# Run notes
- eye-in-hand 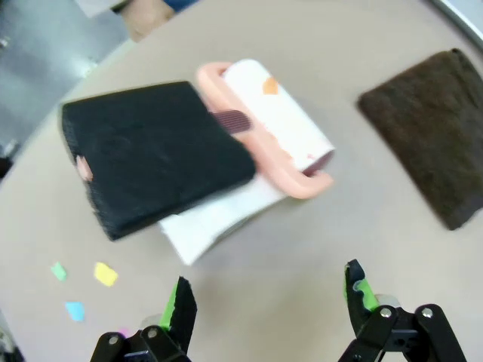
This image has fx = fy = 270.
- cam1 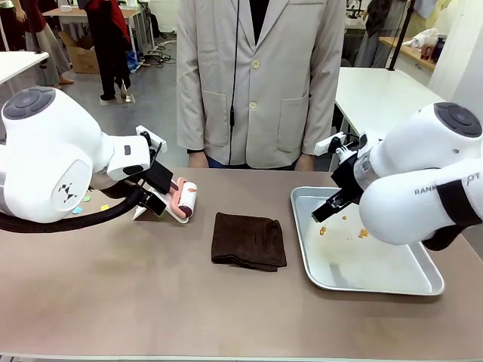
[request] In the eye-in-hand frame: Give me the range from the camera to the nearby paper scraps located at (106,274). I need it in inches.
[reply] 9.7 inches
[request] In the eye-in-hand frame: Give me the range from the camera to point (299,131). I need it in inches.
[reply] 7.5 inches
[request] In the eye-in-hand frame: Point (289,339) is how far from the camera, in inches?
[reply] 8.5 inches
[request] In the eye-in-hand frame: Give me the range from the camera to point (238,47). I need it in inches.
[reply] 10.6 inches
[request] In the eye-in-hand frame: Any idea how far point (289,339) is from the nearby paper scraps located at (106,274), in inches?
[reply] 7.5 inches
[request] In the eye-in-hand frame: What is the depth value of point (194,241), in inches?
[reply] 8.5 inches
